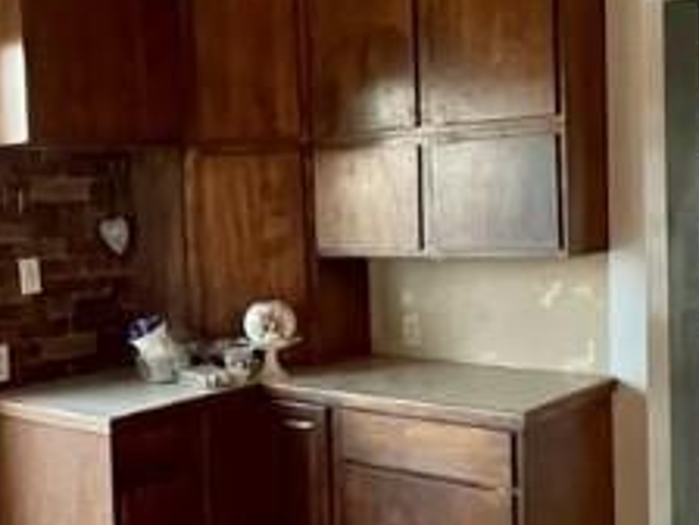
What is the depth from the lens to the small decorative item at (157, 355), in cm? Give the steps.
Edge pixels: (156, 316), (156, 385)
Physical size parallel to the image plane ≈ 22.6 cm
Size in the image = 385 - 316 = 69 px
Focal length ≈ 1010 px
Distance = focal length · physical size / size in the image = 1010 · 22.6 / 69 = 330.8 cm
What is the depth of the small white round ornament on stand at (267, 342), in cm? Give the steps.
Edge pixels: (270, 298), (270, 376)
Physical size parallel to the image plane ≈ 25.3 cm
Size in the image = 376 - 298 = 78 px
Distance = focal length · physical size / size in the image = 1010 · 25.3 / 78 = 327.6 cm
